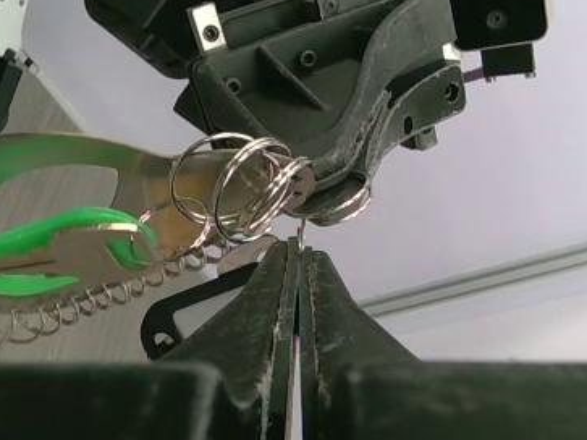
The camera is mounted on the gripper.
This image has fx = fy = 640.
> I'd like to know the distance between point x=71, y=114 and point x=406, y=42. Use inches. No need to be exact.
about 25 in
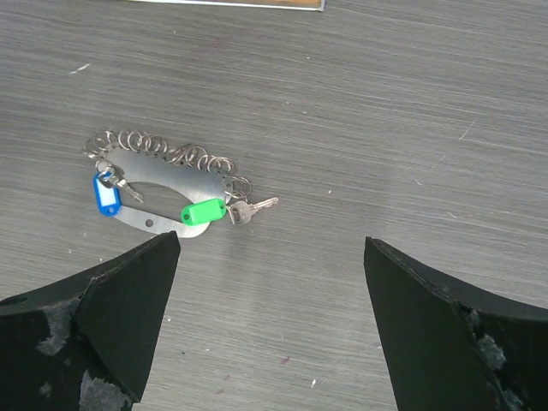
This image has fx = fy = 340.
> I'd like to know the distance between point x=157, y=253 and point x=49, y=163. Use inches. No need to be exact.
about 12 in
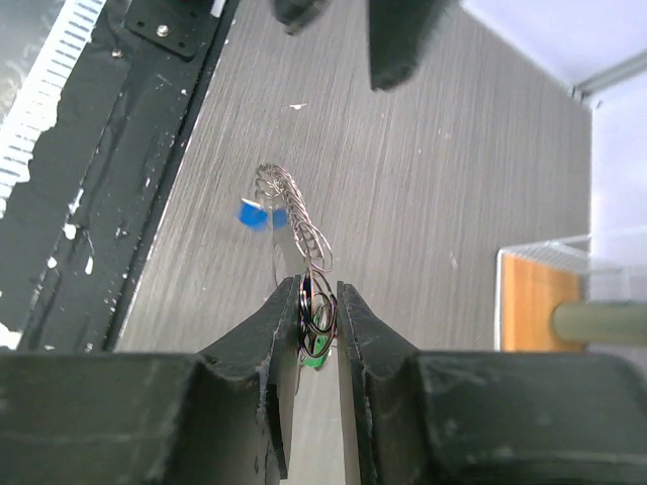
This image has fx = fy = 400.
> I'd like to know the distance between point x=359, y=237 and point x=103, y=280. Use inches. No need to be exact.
about 11 in
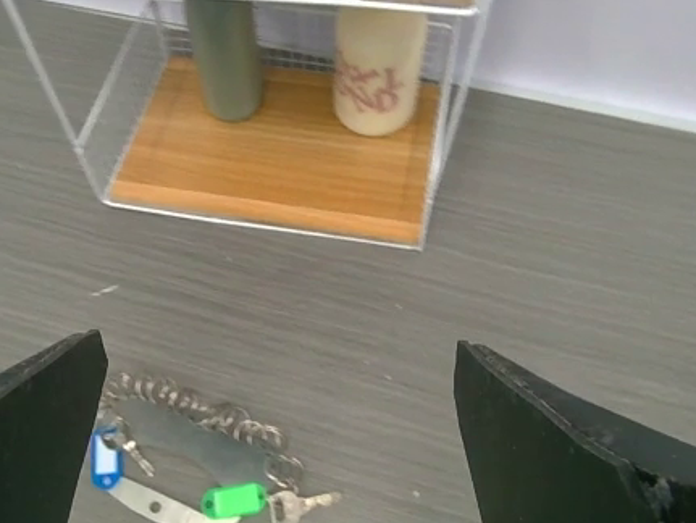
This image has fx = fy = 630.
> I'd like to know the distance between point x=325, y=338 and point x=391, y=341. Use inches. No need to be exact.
about 2 in
